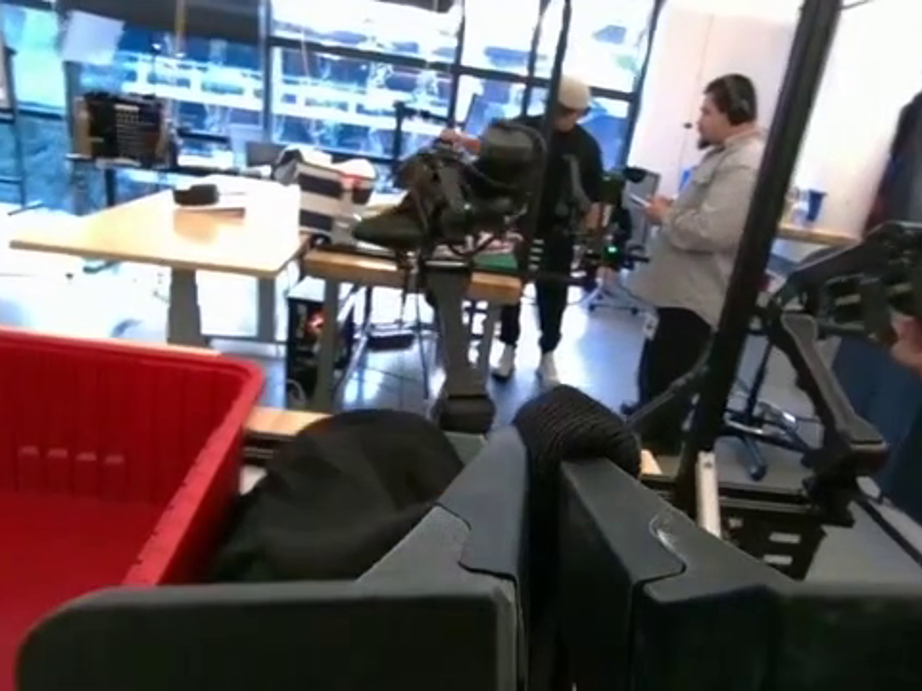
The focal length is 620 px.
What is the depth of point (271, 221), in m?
2.264
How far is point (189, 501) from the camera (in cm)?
49.4
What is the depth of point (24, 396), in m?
0.675
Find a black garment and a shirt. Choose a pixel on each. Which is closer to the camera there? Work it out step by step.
Black garment: at (556, 252), depth ≈ 263.3 cm
Shirt: at (684, 275), depth ≈ 227.3 cm
Comparison: 227.3 < 263.3
Closer to the camera: shirt
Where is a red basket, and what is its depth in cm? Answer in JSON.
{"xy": [47, 457], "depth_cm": 70.3}
